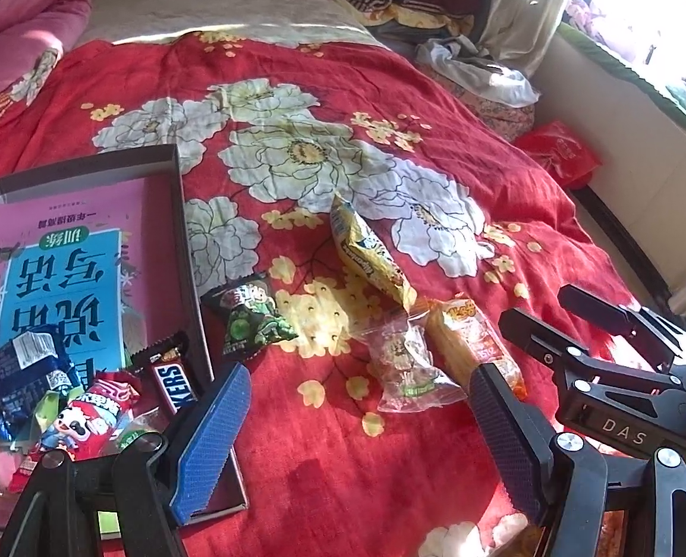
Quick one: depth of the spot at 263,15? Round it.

Approximately 77 centimetres

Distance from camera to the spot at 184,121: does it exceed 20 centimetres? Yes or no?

Yes

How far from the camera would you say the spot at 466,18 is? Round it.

Approximately 141 centimetres

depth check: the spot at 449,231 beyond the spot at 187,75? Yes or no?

No

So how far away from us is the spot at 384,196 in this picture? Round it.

Approximately 33 centimetres

